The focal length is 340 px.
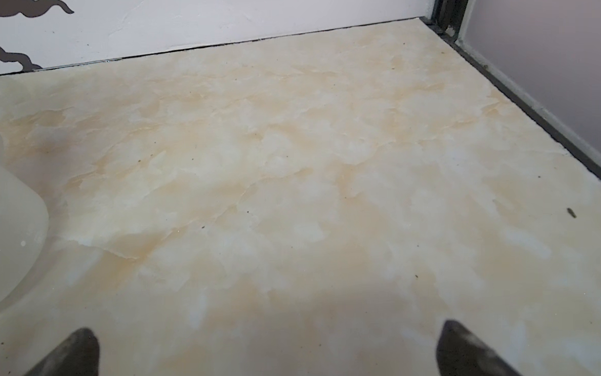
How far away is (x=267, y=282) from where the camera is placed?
0.685 feet

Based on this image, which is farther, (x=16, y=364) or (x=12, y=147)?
(x=12, y=147)

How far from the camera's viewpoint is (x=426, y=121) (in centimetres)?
30.3

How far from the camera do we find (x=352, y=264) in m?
0.22

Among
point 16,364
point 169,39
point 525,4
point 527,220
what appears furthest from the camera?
point 169,39

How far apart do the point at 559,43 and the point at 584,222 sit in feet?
0.66

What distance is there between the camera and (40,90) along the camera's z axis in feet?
1.14

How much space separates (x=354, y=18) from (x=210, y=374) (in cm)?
43.5

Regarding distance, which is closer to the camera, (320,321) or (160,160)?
(320,321)

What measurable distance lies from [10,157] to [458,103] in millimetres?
401

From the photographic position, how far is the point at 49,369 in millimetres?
77

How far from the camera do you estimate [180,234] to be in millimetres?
229

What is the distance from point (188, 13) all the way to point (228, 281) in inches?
13.75

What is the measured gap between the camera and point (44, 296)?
202 millimetres

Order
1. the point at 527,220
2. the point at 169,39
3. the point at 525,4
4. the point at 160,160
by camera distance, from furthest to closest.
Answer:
the point at 169,39 → the point at 525,4 → the point at 160,160 → the point at 527,220

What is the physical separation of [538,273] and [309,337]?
13.4cm

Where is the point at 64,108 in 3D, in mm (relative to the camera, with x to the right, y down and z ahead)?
(-242, -76, 323)

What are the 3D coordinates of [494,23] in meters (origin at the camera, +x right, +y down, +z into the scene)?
(0.230, -0.186, 0.420)

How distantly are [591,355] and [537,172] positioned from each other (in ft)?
0.39

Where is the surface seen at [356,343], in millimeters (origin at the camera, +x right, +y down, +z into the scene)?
(27, 73, 189)

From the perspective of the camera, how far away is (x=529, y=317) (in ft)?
0.65

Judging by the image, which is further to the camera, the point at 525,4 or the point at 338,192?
the point at 525,4

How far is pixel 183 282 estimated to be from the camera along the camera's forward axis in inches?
8.18
